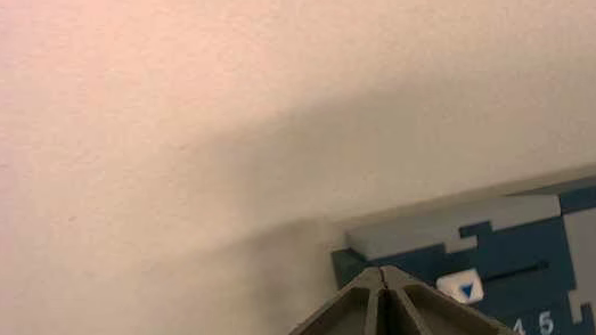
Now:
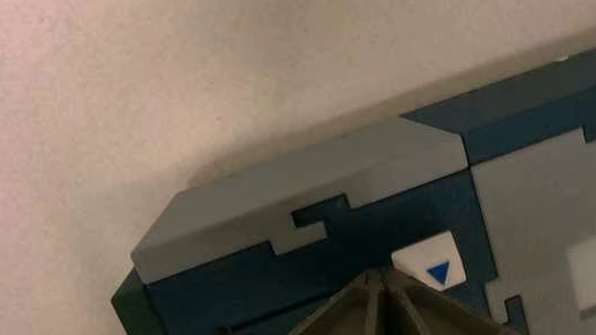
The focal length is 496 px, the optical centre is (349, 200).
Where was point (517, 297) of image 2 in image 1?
[588, 306]
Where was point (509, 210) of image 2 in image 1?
[584, 245]
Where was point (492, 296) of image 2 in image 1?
[573, 302]
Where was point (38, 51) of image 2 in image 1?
[267, 130]
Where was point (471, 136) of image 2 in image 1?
[562, 196]
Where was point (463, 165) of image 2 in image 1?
[558, 213]
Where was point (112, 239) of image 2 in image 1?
[286, 262]
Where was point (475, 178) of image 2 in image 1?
[565, 222]
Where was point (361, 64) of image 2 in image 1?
[470, 163]
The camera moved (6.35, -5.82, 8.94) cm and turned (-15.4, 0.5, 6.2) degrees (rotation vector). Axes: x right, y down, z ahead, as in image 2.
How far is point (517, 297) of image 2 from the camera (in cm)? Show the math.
Match in image 1: (588, 306)
Lens distortion: small
Without the rotation = (588, 306) rotated by (15.4, -0.5, -6.2) degrees = (582, 146)
Parallax in y = 146 - 297 = -151 px
Pixels from centre = 146 - 200 = -54 px
Depth = (focal length * move down - pixels from centre * move ahead) / parallax = (496 * (-5.82) - (-54) * 8.94) / (-151) = (-2886.72 - (-482.76)) / (-151) = -2403.96 / (-151) = 15.9 cm
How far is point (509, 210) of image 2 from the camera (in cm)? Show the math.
Match in image 1: (584, 245)
Lens distortion: small
Without the rotation = (584, 245) rotated by (15.4, -0.5, -6.2) degrees = (579, 85)
Parallax in y = 85 - 210 = -125 px
Pixels from centre = 85 - 200 = -115 px
Depth = (focal length * move down - pixels from centre * move ahead) / parallax = (496 * (-5.82) - (-115) * 8.94) / (-125) = (-2886.72 - (-1028.1)) / (-125) = -1858.62 / (-125) = 14.9 cm
